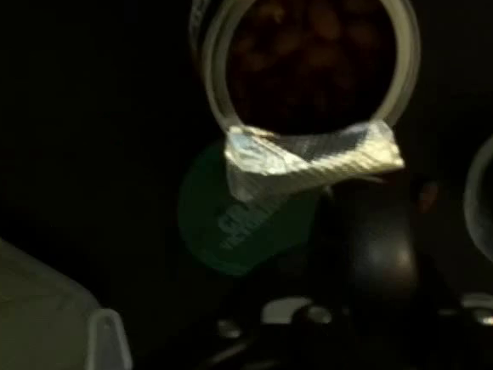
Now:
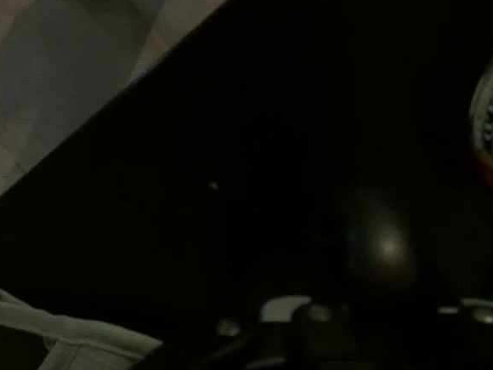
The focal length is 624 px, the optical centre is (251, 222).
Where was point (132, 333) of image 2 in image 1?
out of view
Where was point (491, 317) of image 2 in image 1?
on the gripper
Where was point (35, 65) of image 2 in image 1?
out of view
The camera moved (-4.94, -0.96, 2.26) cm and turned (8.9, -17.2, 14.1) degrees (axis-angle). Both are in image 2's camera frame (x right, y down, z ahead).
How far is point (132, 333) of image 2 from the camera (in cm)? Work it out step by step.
Same point in image 1: out of view, so can't triangulate
Depth: about 28.2 cm
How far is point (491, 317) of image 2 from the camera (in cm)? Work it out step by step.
Same point in image 1: it moves with the camera, so can't triangulate
Depth: about 12.8 cm
